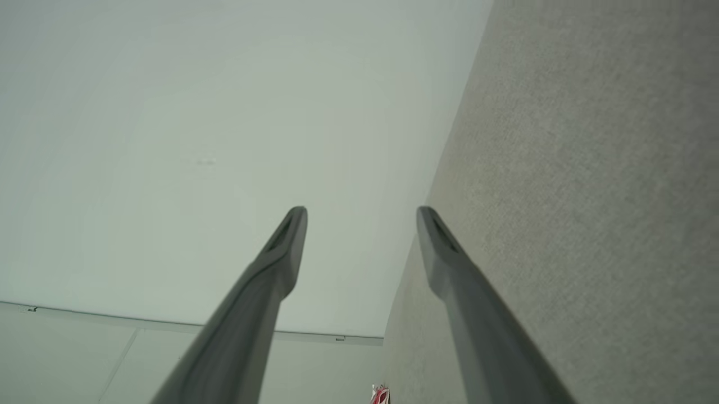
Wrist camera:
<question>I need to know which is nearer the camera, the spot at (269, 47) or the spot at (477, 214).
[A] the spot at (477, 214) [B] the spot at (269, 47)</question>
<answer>[A]</answer>
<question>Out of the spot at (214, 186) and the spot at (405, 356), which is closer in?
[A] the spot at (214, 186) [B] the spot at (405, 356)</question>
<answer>[B]</answer>
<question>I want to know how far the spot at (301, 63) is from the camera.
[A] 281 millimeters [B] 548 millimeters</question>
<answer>[B]</answer>
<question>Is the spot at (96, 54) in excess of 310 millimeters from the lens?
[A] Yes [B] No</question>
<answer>[A]</answer>
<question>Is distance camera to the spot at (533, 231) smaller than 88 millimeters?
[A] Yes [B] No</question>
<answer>[B]</answer>
